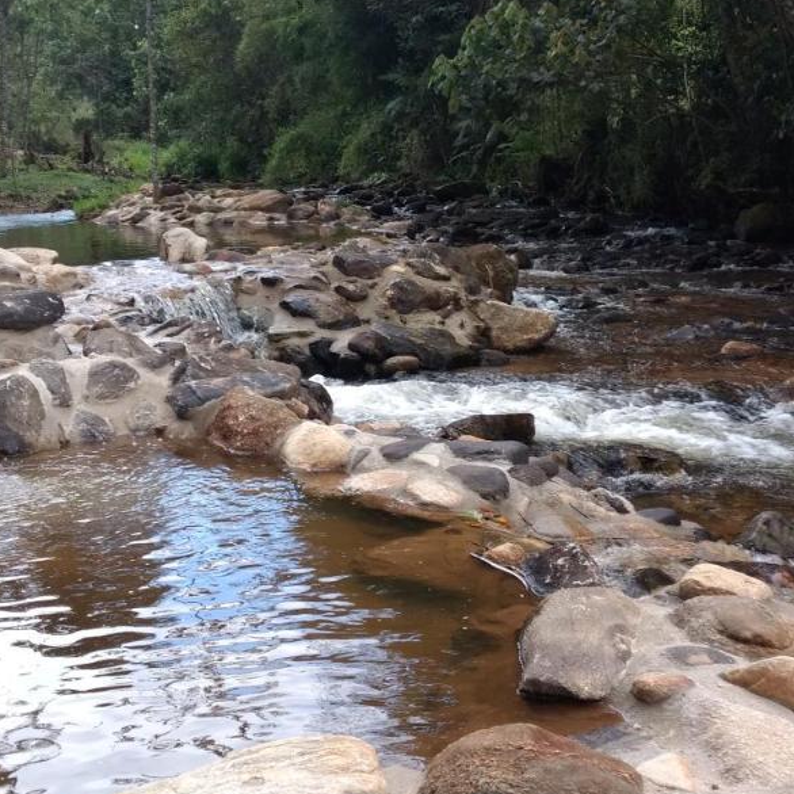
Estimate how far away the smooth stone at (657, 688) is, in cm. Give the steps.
Edge pixels: (630, 683), (693, 683)
Physical size ≈ 17.8 cm
Size in pixels = 693 − 630 = 63 px
Focal length ≈ 1090 px
Depth = focal length × physical size / size in pixels = 1090 × 17.8 / 63 = 308.0 cm
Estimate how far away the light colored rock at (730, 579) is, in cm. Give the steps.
Edge pixels: (676, 587), (772, 588)
Physical size ≈ 34.7 cm
Size in pixels = √((772 − 676)² + (588 − 587)²) = 96 px
Depth = focal length × physical size / size in pixels = 1090 × 34.7 / 96 = 394.0 cm
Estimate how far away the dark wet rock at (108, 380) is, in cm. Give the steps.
Edge pixels: (85, 380), (139, 380)
Physical size ≈ 33.2 cm
Size in pixels = 139 − 85 = 54 px
Depth = focal length × physical size / size in pixels = 1090 × 33.2 / 54 = 670.1 cm
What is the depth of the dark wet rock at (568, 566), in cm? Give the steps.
Edge pixels: (524, 577), (598, 565)
Physical size ≈ 29.1 cm
Size in pixels = √((598 − 524)² + (577 − 565)²) = 75 px
Depth = focal length × physical size / size in pixels = 1090 × 29.1 / 75 = 422.9 cm
